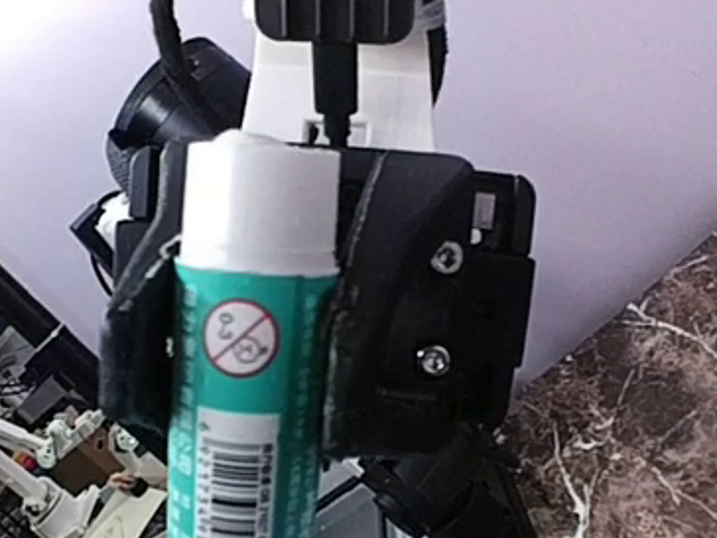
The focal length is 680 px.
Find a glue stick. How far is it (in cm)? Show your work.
Location: (255, 265)
Opposite edges: (173, 406), (320, 413)
Apparent size = sqrt((320 - 173)^2 + (413 - 406)^2) = 147 px
Real size ≈ 2.0 cm
Distance = focal length * real size / apparent size = 680 * 2.0 / 147 = 9.3 cm
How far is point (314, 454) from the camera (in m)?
0.10
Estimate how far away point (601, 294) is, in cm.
64.9
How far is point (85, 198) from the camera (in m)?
0.65
